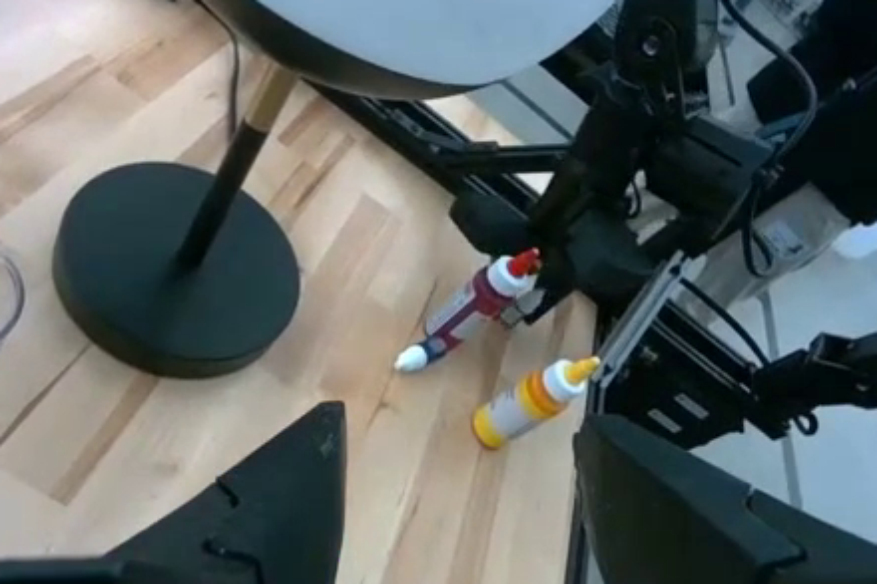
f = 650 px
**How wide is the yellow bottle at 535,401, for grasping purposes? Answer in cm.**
About 3.4 cm

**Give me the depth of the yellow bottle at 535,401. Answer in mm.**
About 458 mm

